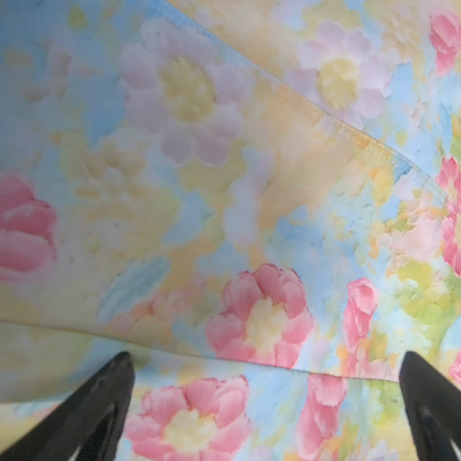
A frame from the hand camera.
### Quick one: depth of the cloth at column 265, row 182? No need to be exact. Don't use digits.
One hundred twenty-six millimetres.

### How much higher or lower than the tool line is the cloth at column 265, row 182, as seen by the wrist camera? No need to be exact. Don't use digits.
Forty-four millimetres up.

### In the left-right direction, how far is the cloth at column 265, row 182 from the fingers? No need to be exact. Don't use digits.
One millimetre right.

